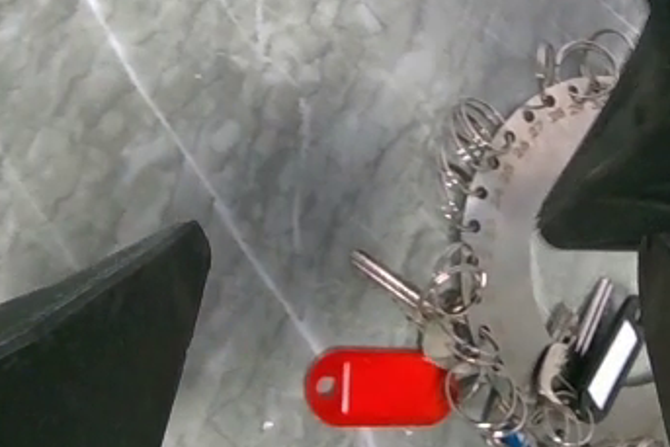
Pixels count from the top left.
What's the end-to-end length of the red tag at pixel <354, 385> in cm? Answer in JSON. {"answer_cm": 4.3}
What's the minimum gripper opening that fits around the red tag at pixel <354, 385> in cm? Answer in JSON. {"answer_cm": 2.2}
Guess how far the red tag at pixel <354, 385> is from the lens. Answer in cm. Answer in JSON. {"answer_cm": 22.6}
